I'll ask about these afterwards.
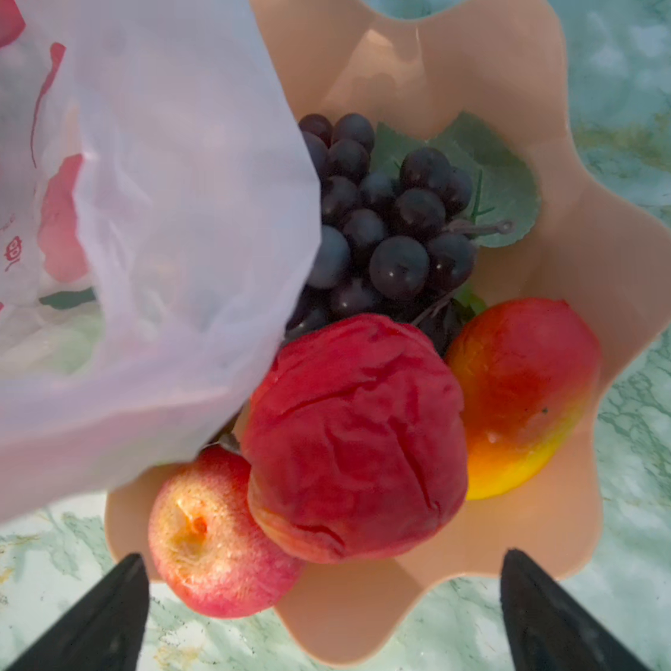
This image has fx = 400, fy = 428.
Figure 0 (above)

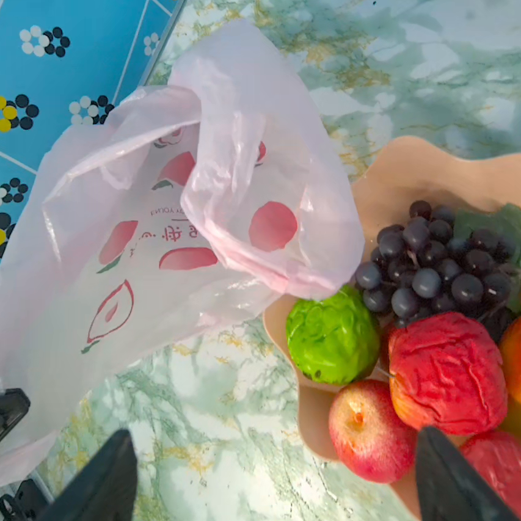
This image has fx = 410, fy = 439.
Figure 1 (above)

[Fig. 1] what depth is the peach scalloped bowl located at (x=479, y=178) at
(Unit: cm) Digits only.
31.6
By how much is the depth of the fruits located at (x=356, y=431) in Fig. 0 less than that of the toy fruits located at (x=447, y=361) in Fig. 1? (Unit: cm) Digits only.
13.5
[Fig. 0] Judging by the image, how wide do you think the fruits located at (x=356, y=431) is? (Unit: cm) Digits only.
5.8
